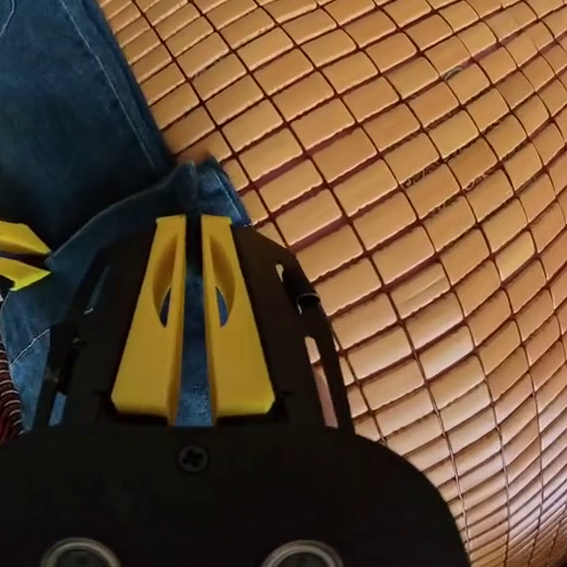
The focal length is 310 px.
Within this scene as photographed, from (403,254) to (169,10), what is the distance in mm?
268

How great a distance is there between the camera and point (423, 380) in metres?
0.196

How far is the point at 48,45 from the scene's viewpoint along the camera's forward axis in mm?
162

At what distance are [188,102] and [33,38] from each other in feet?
0.651

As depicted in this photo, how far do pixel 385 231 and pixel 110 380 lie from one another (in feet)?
0.565

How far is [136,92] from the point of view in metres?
0.175

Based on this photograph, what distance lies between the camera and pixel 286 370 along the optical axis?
73mm

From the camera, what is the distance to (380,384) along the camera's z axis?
0.647ft

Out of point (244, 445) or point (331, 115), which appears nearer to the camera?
point (244, 445)

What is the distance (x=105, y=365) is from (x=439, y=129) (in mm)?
226

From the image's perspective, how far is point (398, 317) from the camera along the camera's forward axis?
0.193 metres

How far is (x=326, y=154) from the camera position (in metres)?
0.187

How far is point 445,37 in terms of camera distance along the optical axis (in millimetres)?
176

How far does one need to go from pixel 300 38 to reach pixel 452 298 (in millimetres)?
205

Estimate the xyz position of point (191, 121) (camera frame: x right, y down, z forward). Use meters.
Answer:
(-0.060, -0.112, 0.186)

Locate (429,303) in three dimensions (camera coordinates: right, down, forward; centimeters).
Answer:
(9.4, 1.5, 19.2)

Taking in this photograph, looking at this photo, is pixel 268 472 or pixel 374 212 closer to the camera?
pixel 268 472

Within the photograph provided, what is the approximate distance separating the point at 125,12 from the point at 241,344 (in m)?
0.307

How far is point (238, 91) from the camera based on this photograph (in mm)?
182

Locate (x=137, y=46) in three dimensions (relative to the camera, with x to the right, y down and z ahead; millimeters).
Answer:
(-112, -195, 181)

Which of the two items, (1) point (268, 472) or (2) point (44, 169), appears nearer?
(1) point (268, 472)
